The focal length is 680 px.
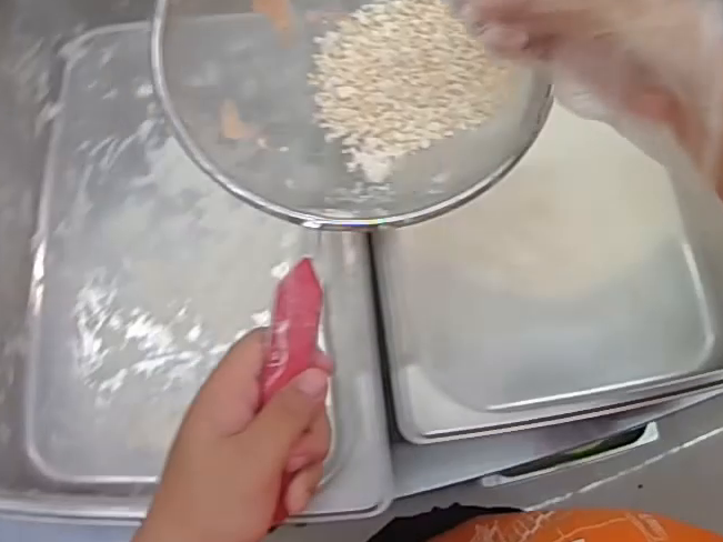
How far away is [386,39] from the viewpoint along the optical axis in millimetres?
394

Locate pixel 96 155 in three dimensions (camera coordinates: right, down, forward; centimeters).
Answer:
(-25.6, -10.4, 61.5)

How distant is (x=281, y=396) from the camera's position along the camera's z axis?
0.960 ft

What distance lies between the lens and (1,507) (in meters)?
0.356

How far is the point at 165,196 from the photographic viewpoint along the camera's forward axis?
60.3 cm

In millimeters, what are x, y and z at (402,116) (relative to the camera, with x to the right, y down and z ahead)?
(23, -89, 386)

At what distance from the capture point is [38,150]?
594mm

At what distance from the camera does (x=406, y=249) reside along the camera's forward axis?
57.8 cm

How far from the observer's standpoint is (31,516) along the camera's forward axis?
0.352m

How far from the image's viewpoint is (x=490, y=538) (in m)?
0.386

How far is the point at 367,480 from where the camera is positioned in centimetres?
38.2
